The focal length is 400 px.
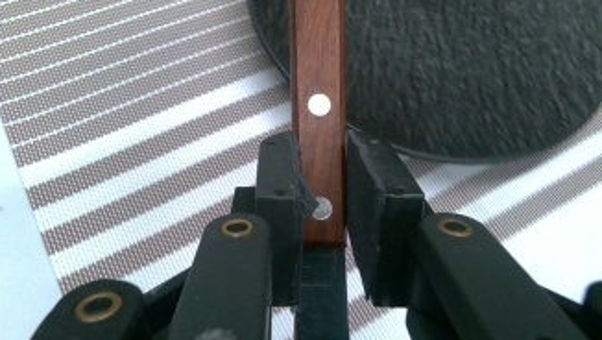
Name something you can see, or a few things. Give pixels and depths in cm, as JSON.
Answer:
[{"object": "handle", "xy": [322, 169], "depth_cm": 10.1}]

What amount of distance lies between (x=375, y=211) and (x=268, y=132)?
13.1 cm

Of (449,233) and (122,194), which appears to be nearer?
(449,233)

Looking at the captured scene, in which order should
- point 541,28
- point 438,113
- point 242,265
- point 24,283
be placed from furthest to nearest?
point 541,28
point 438,113
point 24,283
point 242,265

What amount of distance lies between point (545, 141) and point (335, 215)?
149 millimetres

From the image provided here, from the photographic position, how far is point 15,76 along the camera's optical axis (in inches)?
7.75

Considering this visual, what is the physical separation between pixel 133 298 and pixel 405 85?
184 millimetres

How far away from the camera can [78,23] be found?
0.213 m

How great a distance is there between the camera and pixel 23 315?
161 millimetres

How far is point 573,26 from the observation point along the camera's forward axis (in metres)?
0.233

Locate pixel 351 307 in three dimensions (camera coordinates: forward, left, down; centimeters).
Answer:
(18.0, -2.2, 6.1)

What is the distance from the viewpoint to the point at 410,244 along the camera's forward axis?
8.0cm

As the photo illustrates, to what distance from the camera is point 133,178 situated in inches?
7.34

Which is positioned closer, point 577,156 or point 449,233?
point 449,233

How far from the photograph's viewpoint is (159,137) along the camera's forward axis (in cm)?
19.5

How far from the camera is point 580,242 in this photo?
0.206m

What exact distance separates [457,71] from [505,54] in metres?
0.032

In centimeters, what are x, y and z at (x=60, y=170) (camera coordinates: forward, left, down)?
(18.3, 11.4, 0.0)
